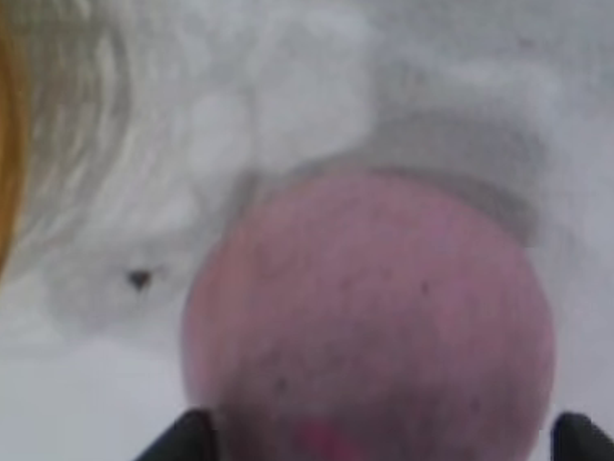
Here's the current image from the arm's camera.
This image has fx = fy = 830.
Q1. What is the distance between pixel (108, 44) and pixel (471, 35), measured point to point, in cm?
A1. approx. 8.3 cm

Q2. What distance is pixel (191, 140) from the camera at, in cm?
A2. approx. 20.3 cm

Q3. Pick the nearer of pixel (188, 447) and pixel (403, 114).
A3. pixel (188, 447)

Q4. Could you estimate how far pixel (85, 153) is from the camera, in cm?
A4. approx. 20.9 cm

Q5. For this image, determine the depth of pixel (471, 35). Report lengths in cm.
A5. approx. 18.4 cm

